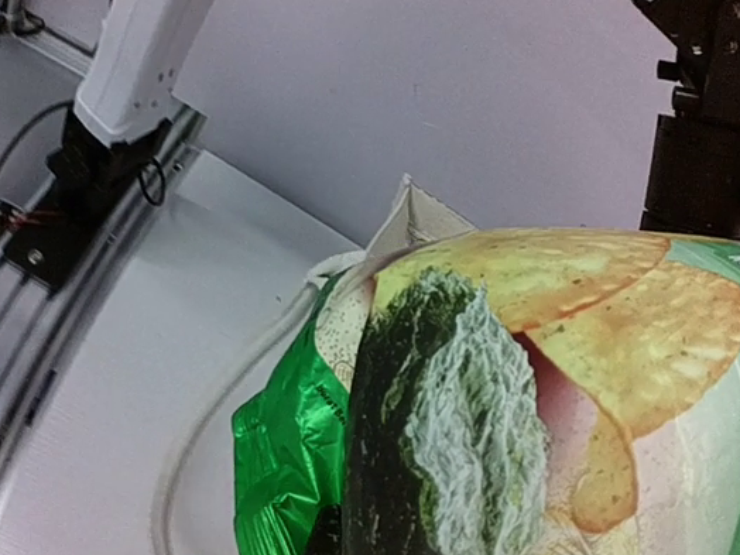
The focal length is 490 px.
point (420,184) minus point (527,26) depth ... 0.17m
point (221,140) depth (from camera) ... 0.59m
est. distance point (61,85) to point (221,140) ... 0.22m
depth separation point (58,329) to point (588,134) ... 0.12m
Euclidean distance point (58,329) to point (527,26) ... 0.52m
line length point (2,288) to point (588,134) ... 0.61m
